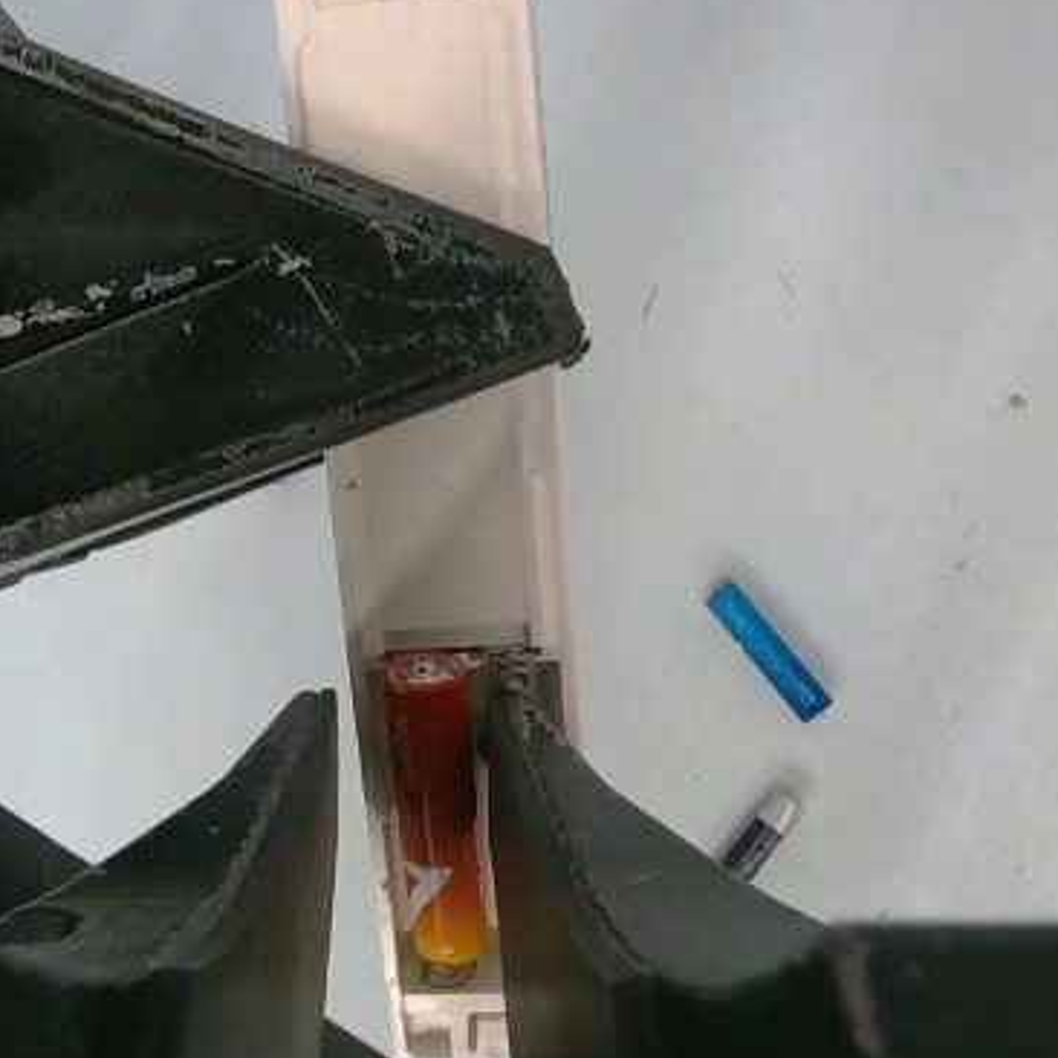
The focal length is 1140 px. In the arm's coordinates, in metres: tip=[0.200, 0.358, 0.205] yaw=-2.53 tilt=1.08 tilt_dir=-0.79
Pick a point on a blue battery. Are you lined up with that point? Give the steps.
Blue battery: pixel (732, 605)
Where the gripper would land if lowered straight down: (410, 719)
Offset right in the image ≈ 0.033 m
Offset up in the image ≈ 0.038 m
Image right, in the arm's axes = (cos(yaw), sin(yaw)) = (cos(-2.53), sin(-2.53)) = (-0.819, -0.574)
Image up, in the arm's axes = (-sin(yaw), cos(yaw)) = (0.574, -0.819)
Move = offset right * image right + offset up * image up = 0.033 * (-0.819, -0.574) + 0.038 * (0.574, -0.819) = (-0.005, -0.050) m
New position = tip + move = (0.200, 0.358) + (-0.005, -0.050) = (0.195, 0.308) m
Length of the move = sqrt((-0.005)^2 + (-0.050)^2) = 0.050 m
Lined up (within 0.02 m)? 0.050 >= 0.02, so no
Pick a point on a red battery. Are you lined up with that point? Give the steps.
Red battery: pixel (423, 686)
Where the gripper would land if lowered straight down: (410, 719)
Offset right in the image ≈ 0.006 m
Offset up in the image ≈ 0.003 m
Image right, in the arm's axes = (cos(yaw), sin(yaw)) = (cos(-2.53), sin(-2.53)) = (-0.819, -0.574)
Image up, in the arm's axes = (-sin(yaw), cos(yaw)) = (0.574, -0.819)
Move = offset right * image right + offset up * image up = 0.006 * (-0.819, -0.574) + 0.003 * (0.574, -0.819) = (-0.003, -0.006) m
New position = tip + move = (0.200, 0.358) + (-0.003, -0.006) = (0.197, 0.352) m
Length of the move = sqrt((-0.003)^2 + (-0.006)^2) = 0.007 m
Lined up (within 0.02 m)? 0.007 < 0.02, so yes
